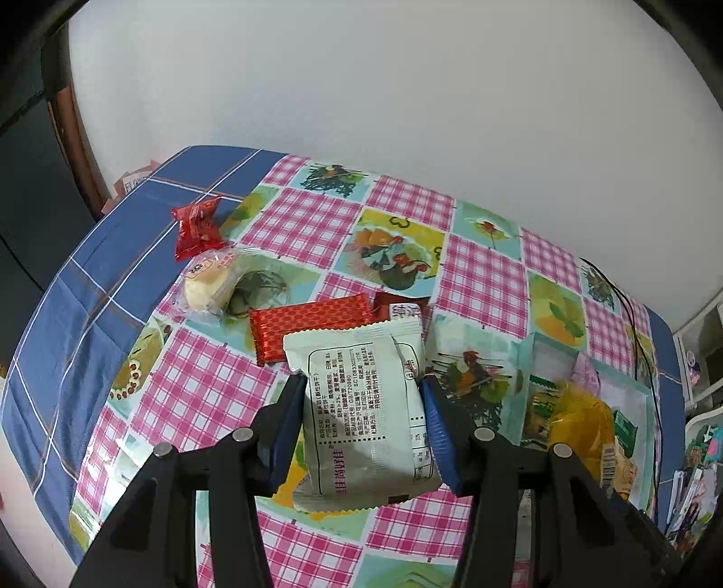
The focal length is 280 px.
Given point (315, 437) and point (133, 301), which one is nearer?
point (315, 437)

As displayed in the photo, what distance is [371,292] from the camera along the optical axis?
297 mm

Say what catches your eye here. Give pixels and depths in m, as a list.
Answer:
- pale white printed snack pouch [361, 406]: 0.103 m

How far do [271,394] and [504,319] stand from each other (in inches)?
10.46

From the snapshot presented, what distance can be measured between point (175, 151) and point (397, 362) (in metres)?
0.777

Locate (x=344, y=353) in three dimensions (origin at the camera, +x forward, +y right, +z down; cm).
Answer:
(11.4, -0.7, 1.8)

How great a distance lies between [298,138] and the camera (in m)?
0.422

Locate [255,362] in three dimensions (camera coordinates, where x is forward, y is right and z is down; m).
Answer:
(0.243, -0.097, 0.048)

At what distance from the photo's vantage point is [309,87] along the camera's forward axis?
345 millimetres

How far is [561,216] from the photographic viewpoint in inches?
14.09

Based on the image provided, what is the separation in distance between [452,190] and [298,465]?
16.88 inches

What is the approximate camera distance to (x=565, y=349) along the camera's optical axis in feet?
0.845

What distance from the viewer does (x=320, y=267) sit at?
306 millimetres

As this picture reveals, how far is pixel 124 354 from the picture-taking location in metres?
0.221

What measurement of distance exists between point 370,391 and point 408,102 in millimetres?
412

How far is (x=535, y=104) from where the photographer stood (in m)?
0.253

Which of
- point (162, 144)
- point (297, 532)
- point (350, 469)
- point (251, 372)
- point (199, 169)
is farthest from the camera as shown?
point (162, 144)

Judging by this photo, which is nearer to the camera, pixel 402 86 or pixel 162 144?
pixel 402 86
